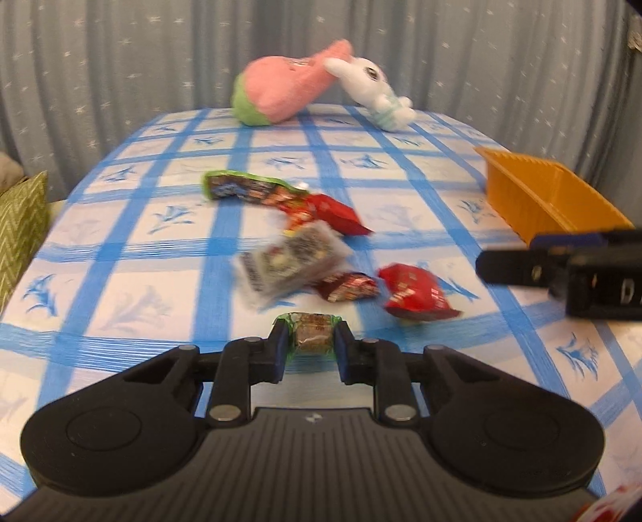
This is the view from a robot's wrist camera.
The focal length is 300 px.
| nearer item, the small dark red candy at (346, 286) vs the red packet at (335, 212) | small dark red candy |
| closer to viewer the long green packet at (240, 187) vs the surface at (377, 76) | long green packet at (240, 187) |
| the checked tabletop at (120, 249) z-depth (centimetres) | 24.0 |
